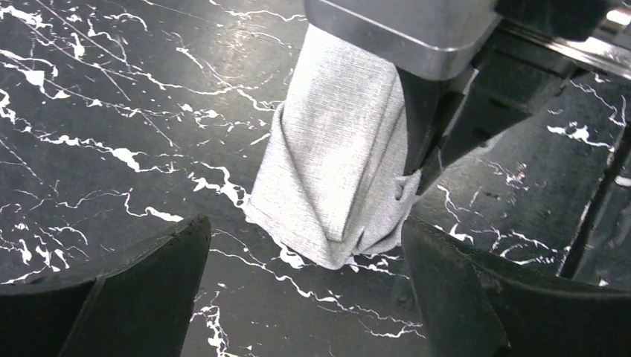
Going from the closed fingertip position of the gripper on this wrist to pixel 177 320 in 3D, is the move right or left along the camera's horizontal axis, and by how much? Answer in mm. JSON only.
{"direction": "left", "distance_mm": 45}

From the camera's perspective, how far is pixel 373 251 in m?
0.236

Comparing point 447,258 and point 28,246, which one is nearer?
point 447,258

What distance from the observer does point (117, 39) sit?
0.263 m

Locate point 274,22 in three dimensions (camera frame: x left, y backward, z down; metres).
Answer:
(0.026, -0.244, -0.121)

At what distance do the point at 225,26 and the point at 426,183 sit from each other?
192mm

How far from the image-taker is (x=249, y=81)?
249mm

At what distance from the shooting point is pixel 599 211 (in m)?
0.221

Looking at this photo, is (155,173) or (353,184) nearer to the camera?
(353,184)

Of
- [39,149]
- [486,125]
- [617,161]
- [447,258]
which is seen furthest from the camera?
[39,149]

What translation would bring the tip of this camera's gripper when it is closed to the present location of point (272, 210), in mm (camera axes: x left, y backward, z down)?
(23, -73, 2)

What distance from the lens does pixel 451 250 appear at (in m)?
0.099

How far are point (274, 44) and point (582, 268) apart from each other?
0.277 meters

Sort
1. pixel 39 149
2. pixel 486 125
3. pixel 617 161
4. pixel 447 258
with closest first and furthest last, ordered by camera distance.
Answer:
pixel 447 258, pixel 486 125, pixel 617 161, pixel 39 149

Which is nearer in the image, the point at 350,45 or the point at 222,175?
the point at 350,45

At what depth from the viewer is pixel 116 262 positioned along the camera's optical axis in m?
0.088

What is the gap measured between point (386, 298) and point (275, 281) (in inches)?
3.44

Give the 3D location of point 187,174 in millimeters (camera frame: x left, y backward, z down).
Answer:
(100, -262, -6)

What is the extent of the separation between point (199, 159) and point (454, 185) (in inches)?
7.74

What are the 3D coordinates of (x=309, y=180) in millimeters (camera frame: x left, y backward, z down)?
(0, -226, -1)

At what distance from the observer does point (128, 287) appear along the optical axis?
0.271ft

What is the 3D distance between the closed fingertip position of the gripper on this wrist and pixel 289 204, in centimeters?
6.9

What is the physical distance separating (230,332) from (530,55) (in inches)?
10.66

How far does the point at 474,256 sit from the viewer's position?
95 mm

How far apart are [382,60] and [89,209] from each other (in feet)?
0.885

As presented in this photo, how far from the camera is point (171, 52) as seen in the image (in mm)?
257

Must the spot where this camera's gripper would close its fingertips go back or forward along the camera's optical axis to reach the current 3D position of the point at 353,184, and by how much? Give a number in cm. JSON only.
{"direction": "forward", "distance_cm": 7.0}
